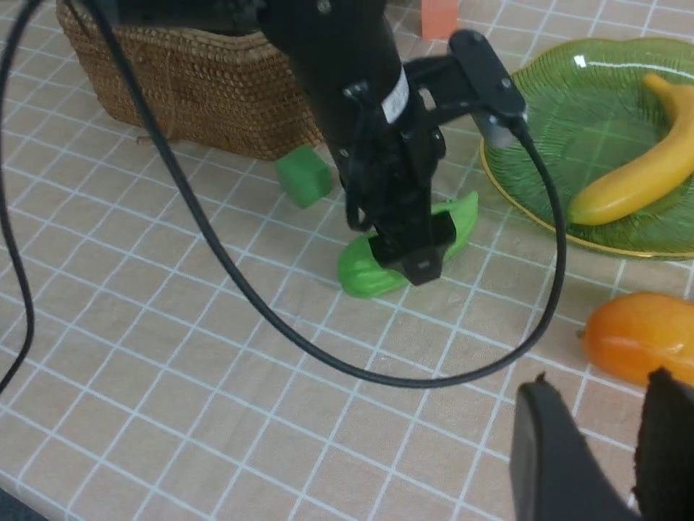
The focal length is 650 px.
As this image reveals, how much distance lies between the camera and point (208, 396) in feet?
1.631

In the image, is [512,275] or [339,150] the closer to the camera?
[339,150]

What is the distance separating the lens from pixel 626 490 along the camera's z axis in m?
0.418

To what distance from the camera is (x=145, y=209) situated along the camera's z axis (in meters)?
0.620

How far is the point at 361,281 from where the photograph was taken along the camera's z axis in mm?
507

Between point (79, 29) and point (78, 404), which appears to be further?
point (79, 29)

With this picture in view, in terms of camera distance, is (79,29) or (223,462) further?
(79,29)

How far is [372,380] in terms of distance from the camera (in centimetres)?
47.6

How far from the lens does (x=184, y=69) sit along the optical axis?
56.9 cm

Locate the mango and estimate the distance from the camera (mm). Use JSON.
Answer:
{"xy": [677, 339], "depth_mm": 416}

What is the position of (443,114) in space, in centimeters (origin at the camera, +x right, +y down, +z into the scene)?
(5.6, -8.5, 38.5)

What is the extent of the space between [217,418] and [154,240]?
0.192m

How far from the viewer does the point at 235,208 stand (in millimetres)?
607

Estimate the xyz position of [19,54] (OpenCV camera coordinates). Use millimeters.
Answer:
(-395, -248, 799)

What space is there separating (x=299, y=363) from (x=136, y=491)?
146 millimetres

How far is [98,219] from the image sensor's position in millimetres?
621

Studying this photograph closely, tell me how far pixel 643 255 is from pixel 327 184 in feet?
0.861

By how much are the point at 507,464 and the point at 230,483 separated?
7.49 inches
